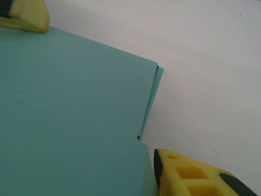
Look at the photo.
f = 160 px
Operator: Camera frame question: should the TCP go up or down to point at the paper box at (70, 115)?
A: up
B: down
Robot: A
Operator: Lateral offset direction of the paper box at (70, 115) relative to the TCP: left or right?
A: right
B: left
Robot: B
